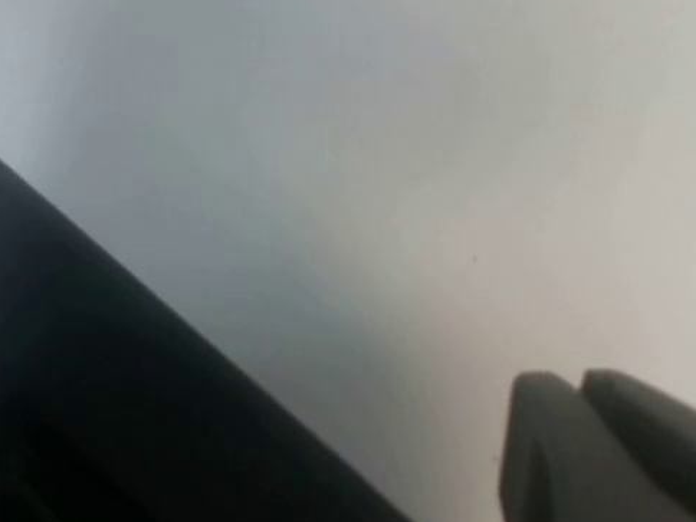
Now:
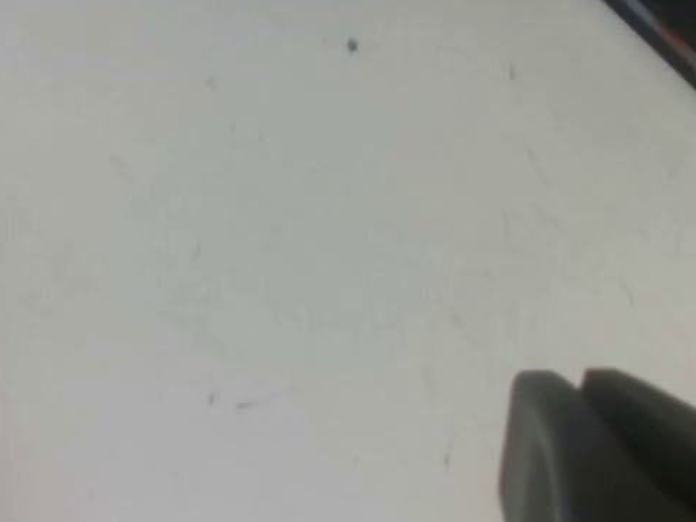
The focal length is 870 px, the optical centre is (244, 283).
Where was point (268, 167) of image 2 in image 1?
out of view
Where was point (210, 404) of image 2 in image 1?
out of view
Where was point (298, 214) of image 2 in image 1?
out of view
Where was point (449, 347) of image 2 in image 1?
out of view
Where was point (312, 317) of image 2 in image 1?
out of view
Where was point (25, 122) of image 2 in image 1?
out of view
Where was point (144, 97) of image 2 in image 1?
out of view
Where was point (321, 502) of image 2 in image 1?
out of view
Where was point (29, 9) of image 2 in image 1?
out of view
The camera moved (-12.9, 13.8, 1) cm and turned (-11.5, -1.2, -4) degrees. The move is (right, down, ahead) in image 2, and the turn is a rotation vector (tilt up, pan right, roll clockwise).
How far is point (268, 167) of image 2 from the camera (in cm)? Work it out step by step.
Same point in image 1: out of view, so can't triangulate
Depth ≈ 28.4 cm
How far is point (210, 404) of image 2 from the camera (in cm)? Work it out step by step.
Same point in image 1: out of view, so can't triangulate
Depth ≈ 30.4 cm
